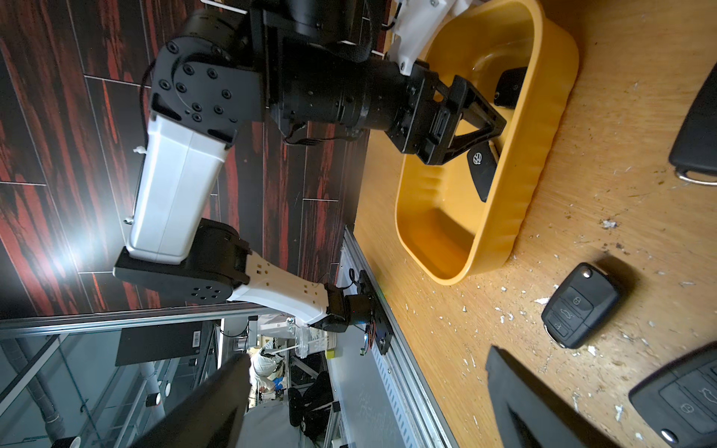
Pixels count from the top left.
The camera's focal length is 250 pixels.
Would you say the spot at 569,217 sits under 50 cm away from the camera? yes
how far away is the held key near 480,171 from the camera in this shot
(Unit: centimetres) 27.3 cm
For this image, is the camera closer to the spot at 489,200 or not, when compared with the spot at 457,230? yes
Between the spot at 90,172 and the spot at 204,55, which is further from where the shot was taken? the spot at 90,172
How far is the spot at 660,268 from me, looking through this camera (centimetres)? 16.0 cm
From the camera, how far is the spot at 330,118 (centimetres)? 21.3 cm
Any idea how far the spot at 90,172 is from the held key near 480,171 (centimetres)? 81.8 cm
